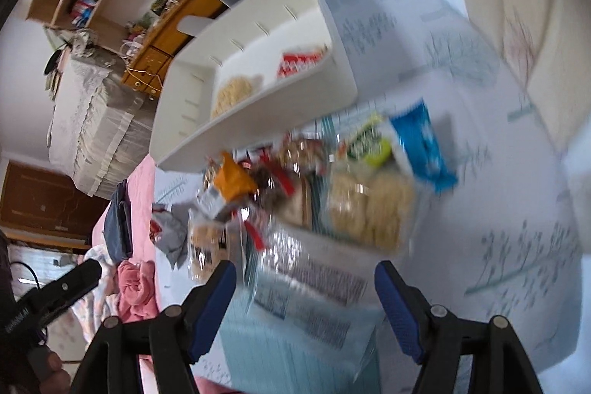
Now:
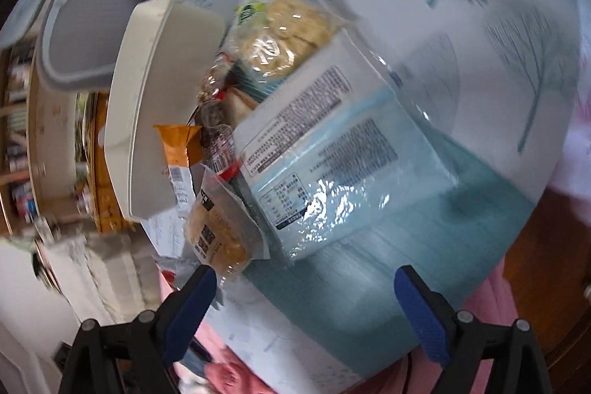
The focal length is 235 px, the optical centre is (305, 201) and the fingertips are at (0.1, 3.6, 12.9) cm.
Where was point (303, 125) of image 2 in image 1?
[317, 286]
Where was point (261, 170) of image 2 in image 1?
[273, 270]
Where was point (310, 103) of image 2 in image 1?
[332, 281]
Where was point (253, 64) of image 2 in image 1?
[330, 198]
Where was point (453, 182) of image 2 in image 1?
[356, 373]
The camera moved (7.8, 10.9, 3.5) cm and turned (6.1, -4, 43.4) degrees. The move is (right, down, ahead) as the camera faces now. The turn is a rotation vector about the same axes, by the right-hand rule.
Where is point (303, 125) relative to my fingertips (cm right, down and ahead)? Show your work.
In image 1: (317, 286)
Lens distortion: small
With the camera's turn undone = (317, 286) rotated by (-6.1, 4, -43.4) degrees = (401, 275)
Shift in y = 275 - 125 = 150 px
Pixels from centre = 275 - 201 = 74 px
Depth = (focal length * move down - pixels from centre * move ahead) / shift = (235 * 10.9 - 74 * 3.5) / 150 = (2561.5 - 259) / 150 = 2302.5 / 150 = 15.3 cm
Right of the camera: about -0.1 cm
Down from the camera: about -5.1 cm
Offset = (right, down, depth) - fingertips = (-0.1, -5.1, 15.3) - (0.1, 3.6, 12.9) = (-0.2, -8.7, 2.4) cm
Between the fingers? no
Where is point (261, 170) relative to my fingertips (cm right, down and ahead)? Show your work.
In image 1: (273, 270)
Lens distortion: small
With the camera's turn undone = (273, 270) rotated by (-6.1, 4, -43.4) degrees = (355, 293)
Shift in y = 293 - 170 = 123 px
Pixels from centre = 293 - 201 = 92 px
Depth = (focal length * move down - pixels from centre * move ahead) / shift = (235 * 10.9 - 92 * 3.5) / 123 = (2561.5 - 322) / 123 = 2239.5 / 123 = 18.2 cm
Right of the camera = (x - centre x) * depth / focal length = (261 - 305) * 18.2 / 235 = -3.4 cm
Down from the camera = (y - centre y) * depth / focal length = (170 - 201) * 18.2 / 235 = -2.4 cm
Offset = (right, down, depth) - fingertips = (-3.4, -2.4, 18.2) - (0.1, 3.6, 12.9) = (-3.5, -6.0, 5.3) cm
Between the fingers? no
